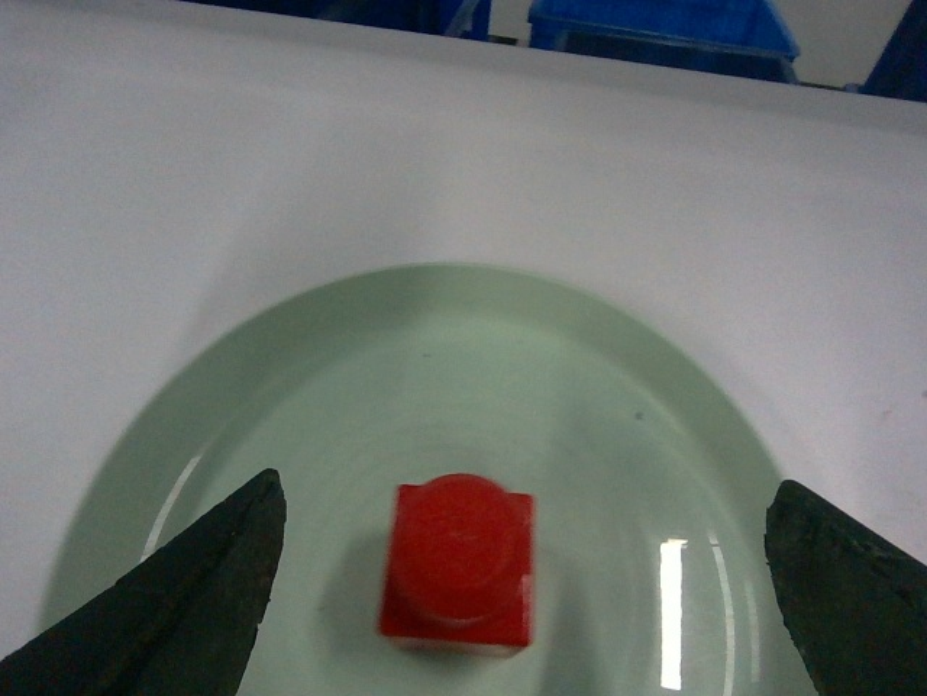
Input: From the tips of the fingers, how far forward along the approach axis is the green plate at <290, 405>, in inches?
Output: Roughly 2.5 in.
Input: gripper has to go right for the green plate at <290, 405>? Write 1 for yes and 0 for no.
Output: 0
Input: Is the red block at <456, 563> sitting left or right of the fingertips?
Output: From what I can see, left.
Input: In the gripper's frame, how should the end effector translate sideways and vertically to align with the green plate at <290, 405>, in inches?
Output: You'd move 2.5 in to the left and 1.1 in down.
